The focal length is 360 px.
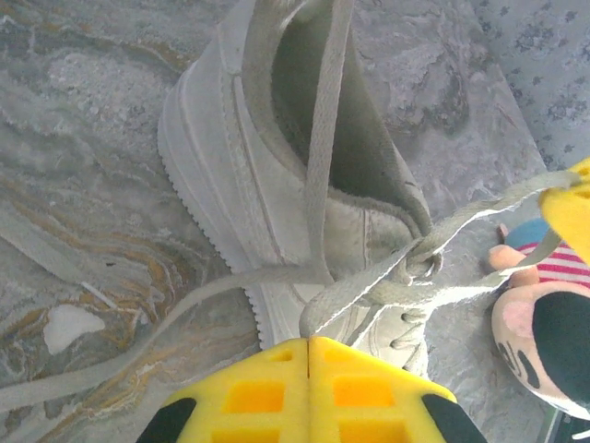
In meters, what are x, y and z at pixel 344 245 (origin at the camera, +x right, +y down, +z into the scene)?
(0.016, 0.008, 0.126)

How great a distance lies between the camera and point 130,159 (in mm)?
181

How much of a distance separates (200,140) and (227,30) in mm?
46

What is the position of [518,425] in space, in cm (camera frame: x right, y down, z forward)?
(19.5, 18.0, 31.8)

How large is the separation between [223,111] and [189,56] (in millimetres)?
107

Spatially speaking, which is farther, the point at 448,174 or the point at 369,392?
the point at 448,174

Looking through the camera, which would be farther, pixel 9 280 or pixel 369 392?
pixel 9 280

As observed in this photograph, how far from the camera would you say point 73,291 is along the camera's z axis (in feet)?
0.504

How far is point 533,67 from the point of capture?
54.5 centimetres

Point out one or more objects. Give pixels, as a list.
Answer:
- lace (370,286)

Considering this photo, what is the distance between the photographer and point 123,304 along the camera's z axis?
164mm

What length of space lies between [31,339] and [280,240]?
0.107 meters

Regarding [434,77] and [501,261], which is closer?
[501,261]

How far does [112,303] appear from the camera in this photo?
6.30 inches

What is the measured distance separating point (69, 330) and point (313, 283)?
106mm

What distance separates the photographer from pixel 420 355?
143 millimetres

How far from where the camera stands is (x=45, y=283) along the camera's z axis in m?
0.149

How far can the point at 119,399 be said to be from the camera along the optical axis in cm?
15.4
